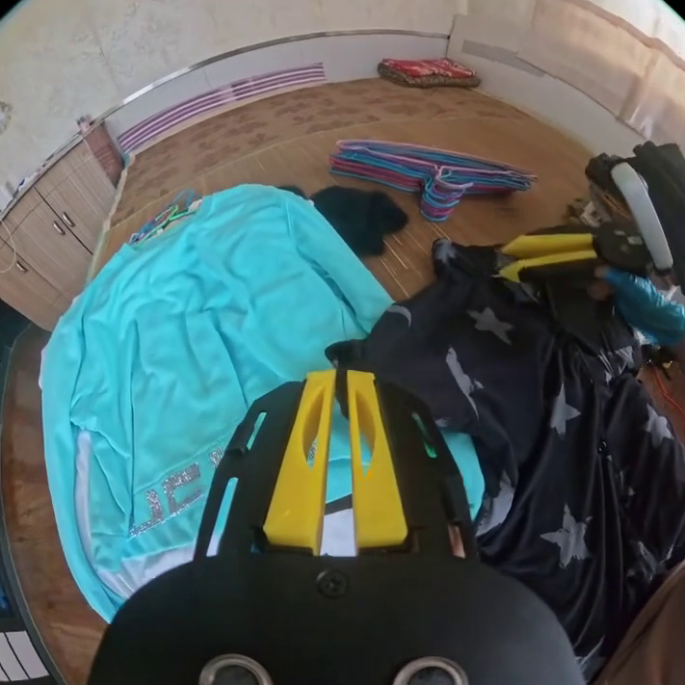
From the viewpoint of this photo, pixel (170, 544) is 0.220 metres away.
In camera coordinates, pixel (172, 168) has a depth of 0.921 metres.
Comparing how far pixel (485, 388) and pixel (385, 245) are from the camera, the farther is pixel (385, 245).
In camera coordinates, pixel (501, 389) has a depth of 0.330 metres.
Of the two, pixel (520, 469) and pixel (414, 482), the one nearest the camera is pixel (414, 482).
